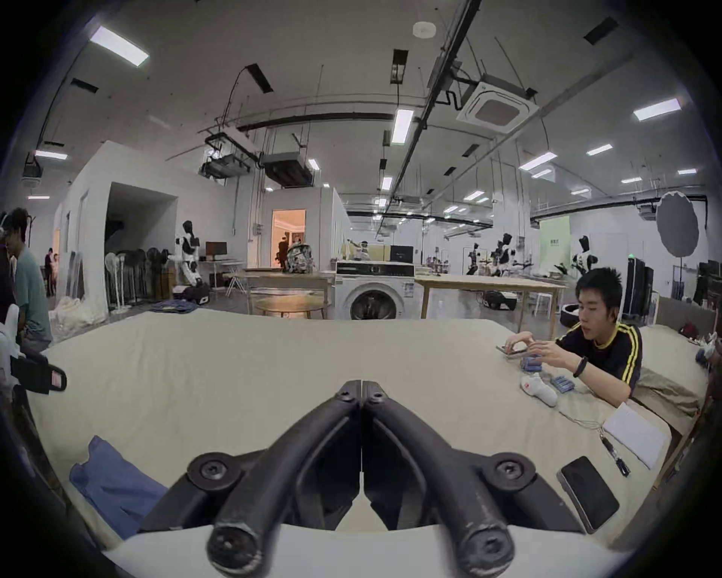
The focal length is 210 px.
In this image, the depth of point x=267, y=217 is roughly 243 inches.
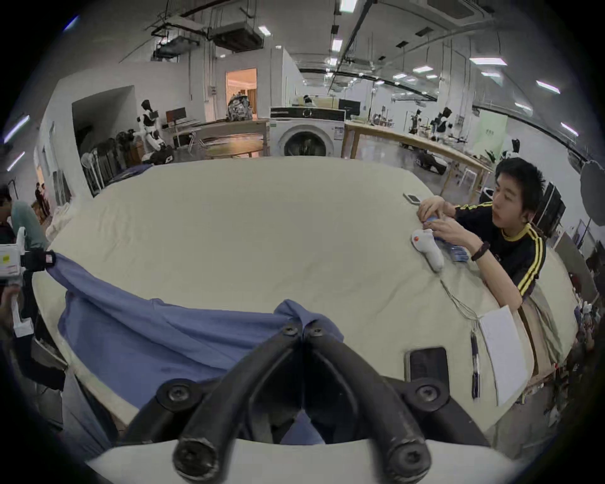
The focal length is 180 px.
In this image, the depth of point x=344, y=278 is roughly 13 inches.
